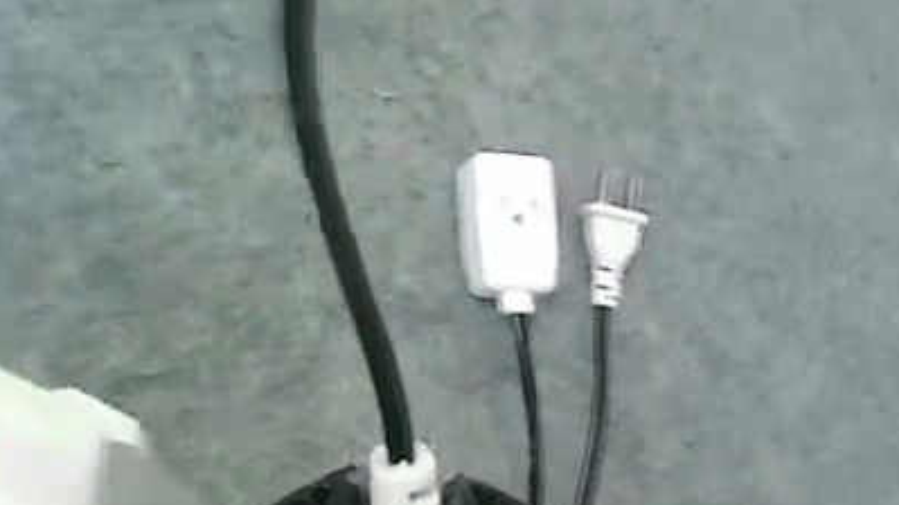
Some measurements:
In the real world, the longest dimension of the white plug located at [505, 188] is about 5.7 cm.
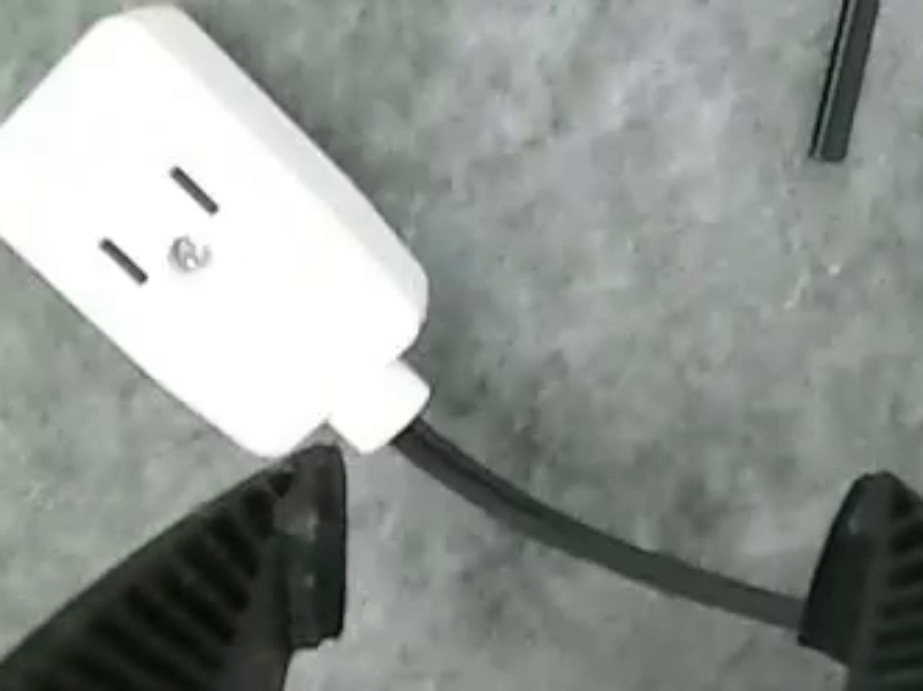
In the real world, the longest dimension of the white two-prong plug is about 5.8 cm.
